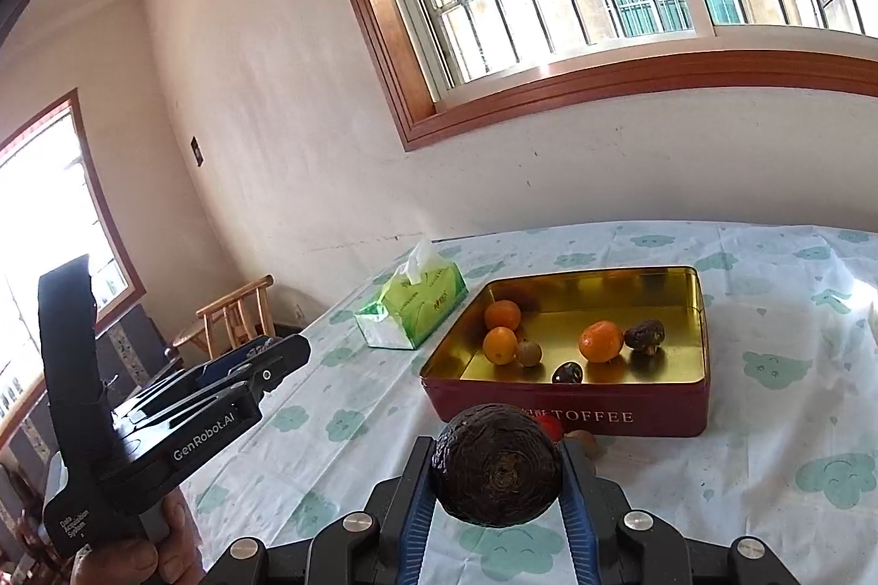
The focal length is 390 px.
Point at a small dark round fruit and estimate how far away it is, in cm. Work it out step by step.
Position in the image: (497, 467)
Opposite edges: (430, 465), (560, 465)
Span in the image = 560 - 430 = 130 px
True span ≈ 3.7 cm
Depth = focal length × true span / span in the image = 390 × 3.7 / 130 = 11.1 cm
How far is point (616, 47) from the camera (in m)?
0.585
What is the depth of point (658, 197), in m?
0.669
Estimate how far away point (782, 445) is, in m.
0.211
